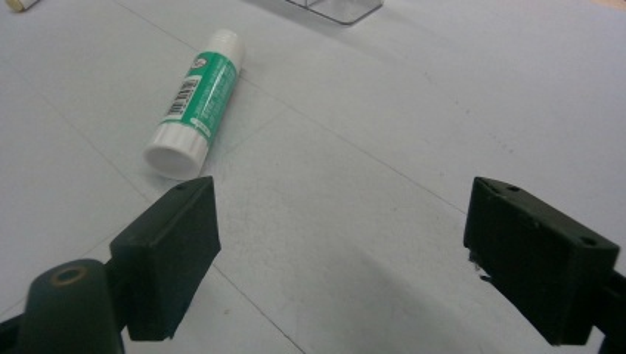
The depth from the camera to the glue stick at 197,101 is 152 millimetres.
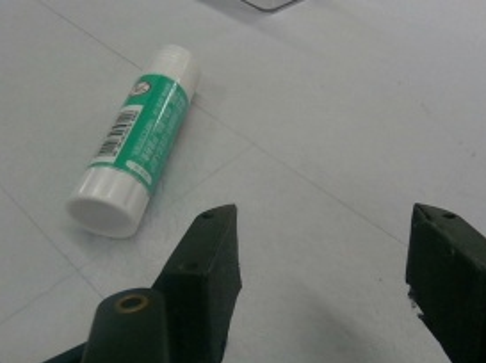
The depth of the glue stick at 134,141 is 145 millimetres.
